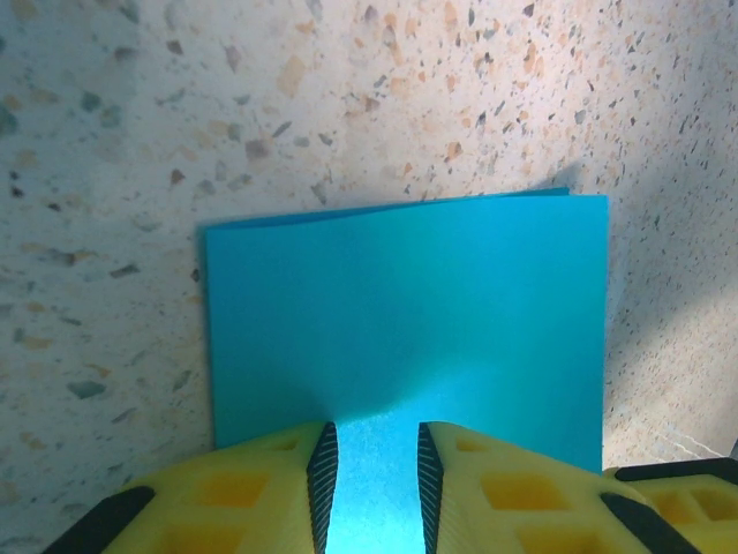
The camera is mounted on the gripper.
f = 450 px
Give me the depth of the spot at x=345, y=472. 9.8cm
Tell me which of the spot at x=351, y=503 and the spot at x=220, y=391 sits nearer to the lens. the spot at x=220, y=391
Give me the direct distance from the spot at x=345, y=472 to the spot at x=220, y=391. 3.9cm
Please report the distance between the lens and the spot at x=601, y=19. 10.1cm
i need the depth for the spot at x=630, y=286 16.2cm
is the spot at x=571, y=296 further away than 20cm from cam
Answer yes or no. no
